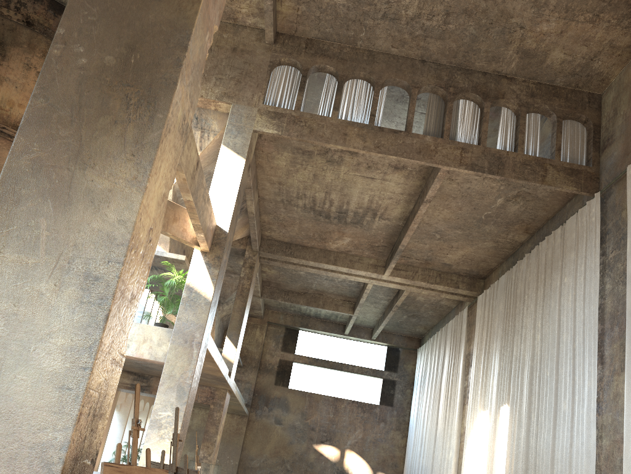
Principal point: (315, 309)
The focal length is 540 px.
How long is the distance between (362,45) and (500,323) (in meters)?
8.88

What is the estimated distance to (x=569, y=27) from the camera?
1148 cm

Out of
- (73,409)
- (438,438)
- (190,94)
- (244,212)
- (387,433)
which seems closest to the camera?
(73,409)

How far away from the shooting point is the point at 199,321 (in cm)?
1089

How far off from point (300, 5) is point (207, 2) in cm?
842

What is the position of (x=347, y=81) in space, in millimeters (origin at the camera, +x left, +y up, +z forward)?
(-783, 5525, 13112)

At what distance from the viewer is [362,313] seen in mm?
25904

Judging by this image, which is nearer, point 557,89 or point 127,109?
point 127,109

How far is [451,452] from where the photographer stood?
1901 centimetres

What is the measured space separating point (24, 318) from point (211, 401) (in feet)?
46.6

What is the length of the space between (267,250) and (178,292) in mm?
4122

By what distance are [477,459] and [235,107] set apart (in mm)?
11939

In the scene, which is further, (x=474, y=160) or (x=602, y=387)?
(x=474, y=160)

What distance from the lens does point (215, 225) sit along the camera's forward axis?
11.4 metres

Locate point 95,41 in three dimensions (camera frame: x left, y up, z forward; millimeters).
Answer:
(1822, 2219, 4479)

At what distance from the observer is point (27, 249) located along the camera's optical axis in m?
3.94

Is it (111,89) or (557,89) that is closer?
(111,89)

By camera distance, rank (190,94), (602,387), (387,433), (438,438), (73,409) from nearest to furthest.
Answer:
1. (73,409)
2. (190,94)
3. (602,387)
4. (438,438)
5. (387,433)

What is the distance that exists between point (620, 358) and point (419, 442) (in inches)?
554

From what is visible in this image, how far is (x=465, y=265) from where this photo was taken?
61.0 ft

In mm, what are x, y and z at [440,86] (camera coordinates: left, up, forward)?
(-2963, 5317, 12859)

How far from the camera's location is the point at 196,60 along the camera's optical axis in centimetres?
482

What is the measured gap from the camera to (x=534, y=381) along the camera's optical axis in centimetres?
1343
